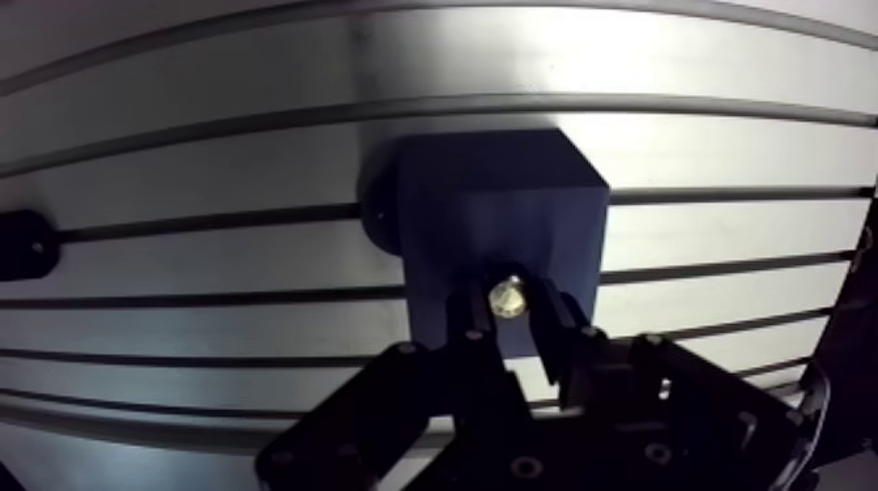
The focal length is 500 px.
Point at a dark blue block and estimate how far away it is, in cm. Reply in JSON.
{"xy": [504, 193], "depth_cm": 16.6}
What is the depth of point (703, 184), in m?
0.24
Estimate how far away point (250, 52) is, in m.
0.20
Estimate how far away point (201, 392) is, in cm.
31.5
